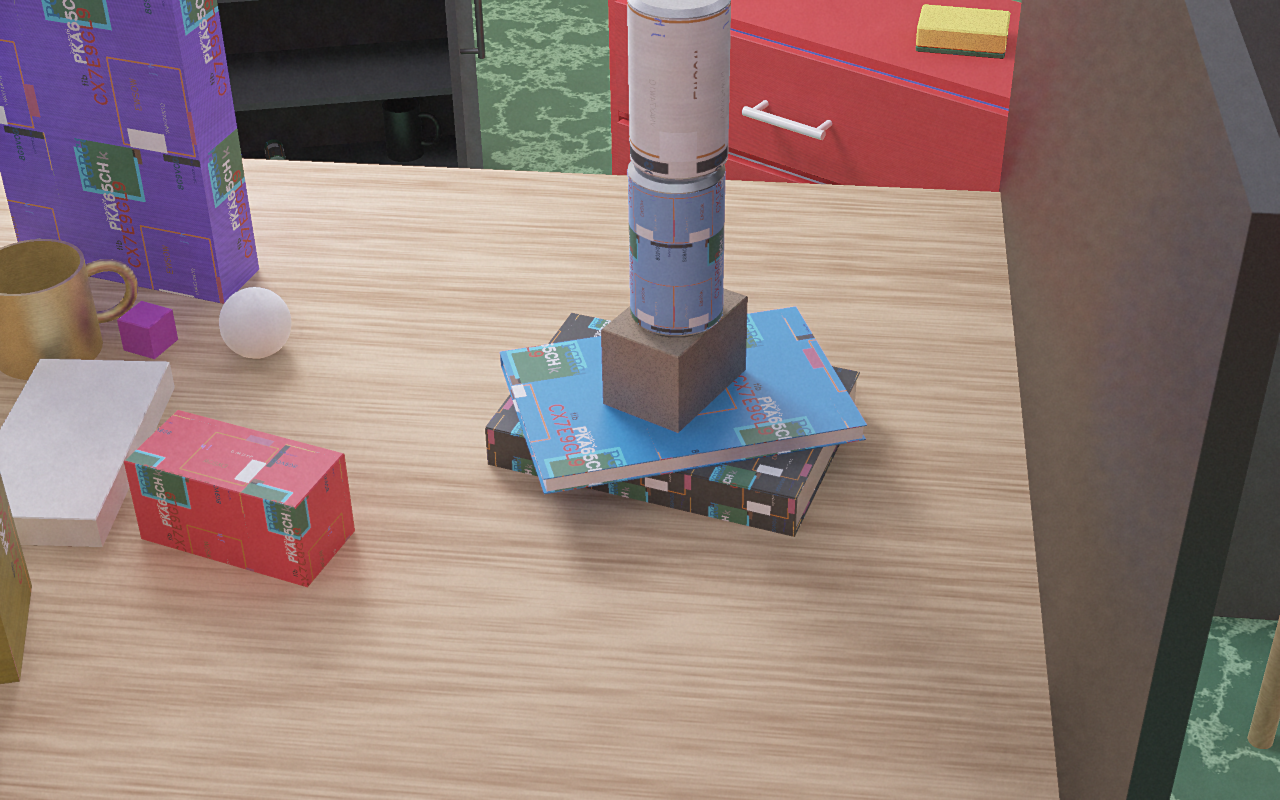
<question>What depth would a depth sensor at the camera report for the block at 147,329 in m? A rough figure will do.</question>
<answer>Roughly 1.4 m from the viewpoint.</answer>
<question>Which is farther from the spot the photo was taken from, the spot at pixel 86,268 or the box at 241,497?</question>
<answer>The spot at pixel 86,268 sits farther back.</answer>
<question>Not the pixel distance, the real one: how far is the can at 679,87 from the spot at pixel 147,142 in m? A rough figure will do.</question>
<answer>I get 0.5 m.</answer>
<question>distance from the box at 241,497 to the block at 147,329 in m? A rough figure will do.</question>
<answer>roughly 0.3 m</answer>
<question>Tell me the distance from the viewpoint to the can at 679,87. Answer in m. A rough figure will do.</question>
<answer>About 1.2 m.</answer>
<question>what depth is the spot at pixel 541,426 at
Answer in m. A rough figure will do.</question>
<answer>1.3 m or so.</answer>
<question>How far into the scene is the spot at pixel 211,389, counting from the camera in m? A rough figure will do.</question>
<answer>About 1.4 m from the camera.</answer>
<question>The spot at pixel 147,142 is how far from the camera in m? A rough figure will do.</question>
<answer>Depth: 1.5 m.</answer>
